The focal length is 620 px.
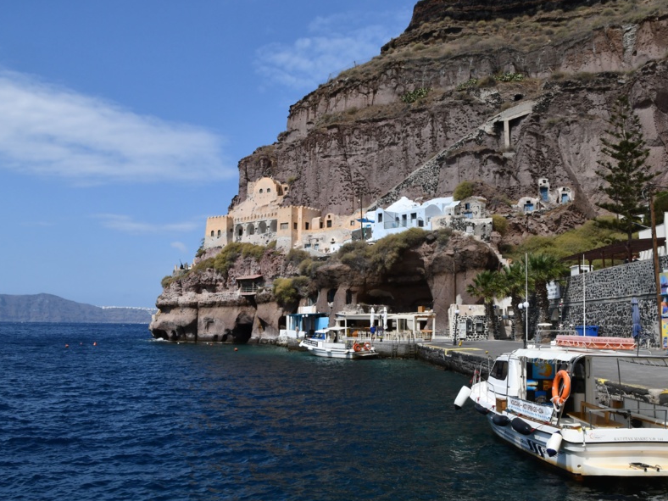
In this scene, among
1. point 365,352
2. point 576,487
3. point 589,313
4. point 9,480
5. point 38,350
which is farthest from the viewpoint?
point 38,350

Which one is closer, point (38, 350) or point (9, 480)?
point (9, 480)

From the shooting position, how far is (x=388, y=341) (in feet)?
168

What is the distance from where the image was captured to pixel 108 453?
17.9 meters

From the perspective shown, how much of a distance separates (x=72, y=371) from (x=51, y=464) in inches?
1088

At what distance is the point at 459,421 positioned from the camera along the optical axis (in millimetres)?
20309

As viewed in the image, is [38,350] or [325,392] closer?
[325,392]

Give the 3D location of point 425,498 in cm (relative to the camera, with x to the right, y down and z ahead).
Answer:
(190, 516, 1284)

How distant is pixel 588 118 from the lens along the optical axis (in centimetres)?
6548

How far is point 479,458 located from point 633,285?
64.0 ft

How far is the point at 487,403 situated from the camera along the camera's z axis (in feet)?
58.0

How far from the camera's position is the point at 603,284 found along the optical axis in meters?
34.2

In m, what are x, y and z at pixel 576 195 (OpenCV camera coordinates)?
(24.50, -5.57, 62.23)

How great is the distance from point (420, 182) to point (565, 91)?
18840mm

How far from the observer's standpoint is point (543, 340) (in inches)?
1497

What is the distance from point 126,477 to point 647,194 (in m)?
51.4

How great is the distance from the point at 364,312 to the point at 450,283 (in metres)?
9.92

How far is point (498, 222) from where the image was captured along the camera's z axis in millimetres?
57334

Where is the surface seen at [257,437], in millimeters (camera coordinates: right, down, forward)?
(-2382, 5822, 19237)

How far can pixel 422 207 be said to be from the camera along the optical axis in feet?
218

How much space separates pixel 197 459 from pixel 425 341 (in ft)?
111

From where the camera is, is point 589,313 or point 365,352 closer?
point 589,313

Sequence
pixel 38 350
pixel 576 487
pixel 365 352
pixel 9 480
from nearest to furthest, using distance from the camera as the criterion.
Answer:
pixel 576 487, pixel 9 480, pixel 365 352, pixel 38 350
